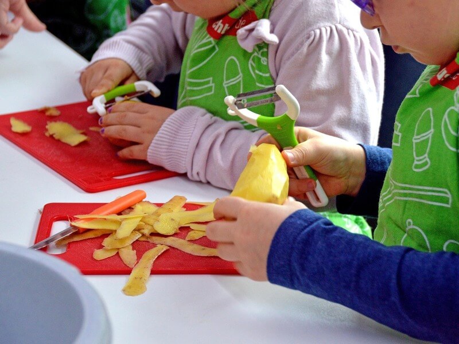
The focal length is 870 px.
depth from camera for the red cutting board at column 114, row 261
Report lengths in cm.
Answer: Approximately 84.2 centimetres
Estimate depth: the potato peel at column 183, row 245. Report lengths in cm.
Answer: Approximately 87.2 centimetres
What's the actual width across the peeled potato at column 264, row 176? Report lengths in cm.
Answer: Approximately 5.6 centimetres
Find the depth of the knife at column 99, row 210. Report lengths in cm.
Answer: Approximately 91.7 centimetres
